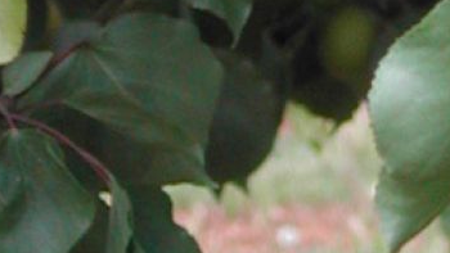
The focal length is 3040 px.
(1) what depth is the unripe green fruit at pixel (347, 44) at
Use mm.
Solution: 1507 mm
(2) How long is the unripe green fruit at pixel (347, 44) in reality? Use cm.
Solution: 3.8 cm
